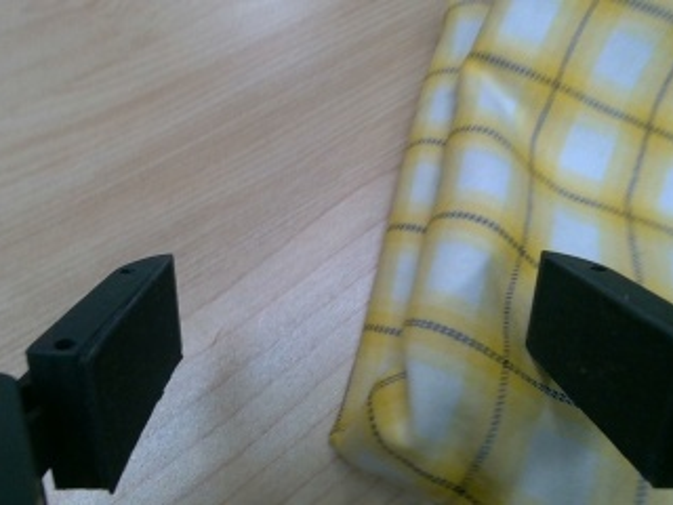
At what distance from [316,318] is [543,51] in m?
0.122

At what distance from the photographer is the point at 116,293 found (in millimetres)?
74

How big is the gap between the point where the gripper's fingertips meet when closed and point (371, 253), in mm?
31

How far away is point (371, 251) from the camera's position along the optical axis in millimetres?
143

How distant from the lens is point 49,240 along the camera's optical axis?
0.138m

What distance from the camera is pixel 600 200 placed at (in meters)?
0.153

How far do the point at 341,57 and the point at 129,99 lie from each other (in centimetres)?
8.0

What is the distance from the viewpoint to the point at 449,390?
0.363 feet

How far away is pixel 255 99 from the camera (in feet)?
0.536

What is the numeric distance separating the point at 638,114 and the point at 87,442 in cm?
18.6

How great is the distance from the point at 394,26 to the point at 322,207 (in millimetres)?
86

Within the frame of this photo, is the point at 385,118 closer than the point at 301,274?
No

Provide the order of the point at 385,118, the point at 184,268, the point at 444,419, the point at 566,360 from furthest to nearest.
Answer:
the point at 385,118 > the point at 184,268 > the point at 444,419 > the point at 566,360

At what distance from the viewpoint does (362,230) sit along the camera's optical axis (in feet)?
0.479

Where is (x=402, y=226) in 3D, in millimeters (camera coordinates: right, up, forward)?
(20, 8, 143)

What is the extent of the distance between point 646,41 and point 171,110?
167 millimetres

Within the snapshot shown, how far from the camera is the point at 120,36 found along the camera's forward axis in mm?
171

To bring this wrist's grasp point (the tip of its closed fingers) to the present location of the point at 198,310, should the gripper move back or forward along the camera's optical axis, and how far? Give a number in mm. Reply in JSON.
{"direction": "forward", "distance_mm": 19}

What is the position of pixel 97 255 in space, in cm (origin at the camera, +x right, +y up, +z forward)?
(-7.4, -0.1, 13.7)

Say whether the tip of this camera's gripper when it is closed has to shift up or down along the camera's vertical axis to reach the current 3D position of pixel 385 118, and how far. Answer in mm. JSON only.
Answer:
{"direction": "up", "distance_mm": 55}

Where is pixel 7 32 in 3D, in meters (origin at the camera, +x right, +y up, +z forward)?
(-0.129, 0.086, 0.169)

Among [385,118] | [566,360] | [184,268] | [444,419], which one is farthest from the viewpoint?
[385,118]

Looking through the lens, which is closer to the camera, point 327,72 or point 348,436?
point 348,436

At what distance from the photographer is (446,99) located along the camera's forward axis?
160mm

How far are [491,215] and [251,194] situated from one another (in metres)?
0.074

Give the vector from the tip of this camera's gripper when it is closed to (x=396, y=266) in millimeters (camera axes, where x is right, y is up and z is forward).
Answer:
(16, 3, 23)
